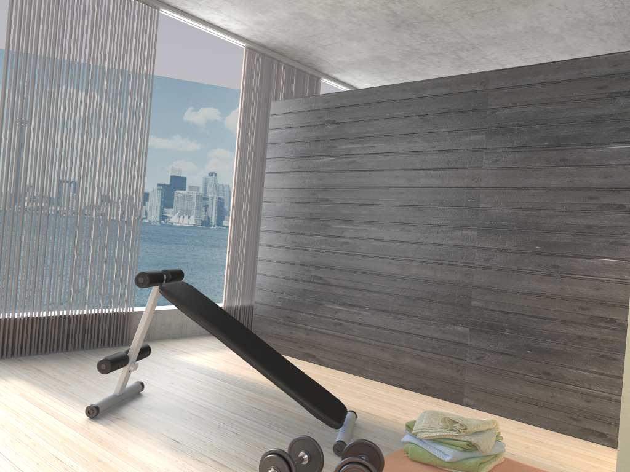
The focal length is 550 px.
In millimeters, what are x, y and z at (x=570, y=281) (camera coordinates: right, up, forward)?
(1446, -260, 3093)

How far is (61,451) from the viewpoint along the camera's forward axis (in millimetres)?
2303

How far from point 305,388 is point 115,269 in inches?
86.8

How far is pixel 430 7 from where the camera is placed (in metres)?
4.05

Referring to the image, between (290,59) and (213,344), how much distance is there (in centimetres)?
290

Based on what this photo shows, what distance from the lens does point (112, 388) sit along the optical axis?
3230 millimetres

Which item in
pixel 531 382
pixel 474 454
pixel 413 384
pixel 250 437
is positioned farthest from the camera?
pixel 413 384

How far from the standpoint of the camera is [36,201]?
12.4 feet

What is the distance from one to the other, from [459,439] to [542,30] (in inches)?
132

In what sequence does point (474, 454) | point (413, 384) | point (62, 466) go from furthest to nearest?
1. point (413, 384)
2. point (474, 454)
3. point (62, 466)

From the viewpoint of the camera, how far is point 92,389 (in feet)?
10.4

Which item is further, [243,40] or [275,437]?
[243,40]

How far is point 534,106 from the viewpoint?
3.28 meters

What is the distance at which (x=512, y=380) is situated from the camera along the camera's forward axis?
3.27 m

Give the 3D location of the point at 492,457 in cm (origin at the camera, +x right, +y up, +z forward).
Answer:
(81, -101, 248)

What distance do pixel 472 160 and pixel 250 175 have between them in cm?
238

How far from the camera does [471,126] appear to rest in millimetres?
3533

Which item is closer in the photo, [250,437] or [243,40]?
[250,437]

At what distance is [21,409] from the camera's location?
2.76 m

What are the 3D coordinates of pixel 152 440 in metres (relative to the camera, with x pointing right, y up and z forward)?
(-0.74, -0.94, 2.50)

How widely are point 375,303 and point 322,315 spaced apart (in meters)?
0.51

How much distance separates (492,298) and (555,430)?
813 mm

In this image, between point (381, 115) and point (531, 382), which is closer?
point (531, 382)
